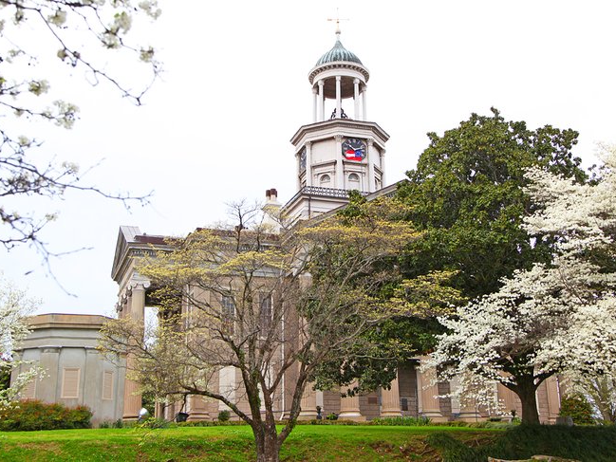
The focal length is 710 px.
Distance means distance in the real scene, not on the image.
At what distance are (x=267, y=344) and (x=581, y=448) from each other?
1298cm

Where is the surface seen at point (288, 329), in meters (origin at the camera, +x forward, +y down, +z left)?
(23.44, 3.26, 0.66)

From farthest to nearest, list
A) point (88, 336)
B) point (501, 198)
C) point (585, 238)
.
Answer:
1. point (88, 336)
2. point (501, 198)
3. point (585, 238)

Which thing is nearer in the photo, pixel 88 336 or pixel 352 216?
pixel 352 216

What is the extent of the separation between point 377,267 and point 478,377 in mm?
6264

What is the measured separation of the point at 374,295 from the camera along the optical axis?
2683 cm

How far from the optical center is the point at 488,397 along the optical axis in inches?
906

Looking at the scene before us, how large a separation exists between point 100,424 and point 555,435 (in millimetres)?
24448

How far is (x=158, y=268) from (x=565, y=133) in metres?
16.5

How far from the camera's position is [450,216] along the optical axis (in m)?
26.9

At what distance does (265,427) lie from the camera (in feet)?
73.2

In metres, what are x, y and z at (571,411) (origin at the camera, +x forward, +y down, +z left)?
(48.43, 12.38, -18.11)

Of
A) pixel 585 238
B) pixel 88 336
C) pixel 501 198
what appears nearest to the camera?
pixel 585 238

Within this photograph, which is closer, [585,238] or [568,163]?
[585,238]

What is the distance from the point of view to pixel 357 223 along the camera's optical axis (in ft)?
81.3

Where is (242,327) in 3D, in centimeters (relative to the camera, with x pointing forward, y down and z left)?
(2192, 298, 202)

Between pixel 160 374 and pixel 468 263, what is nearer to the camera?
pixel 160 374

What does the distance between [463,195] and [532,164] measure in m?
2.77

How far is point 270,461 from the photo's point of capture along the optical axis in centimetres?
2185

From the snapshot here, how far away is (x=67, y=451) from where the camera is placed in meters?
23.8

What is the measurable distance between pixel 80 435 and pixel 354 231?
12.5 m

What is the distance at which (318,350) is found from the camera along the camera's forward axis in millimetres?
22373

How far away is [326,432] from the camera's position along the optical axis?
27960 millimetres
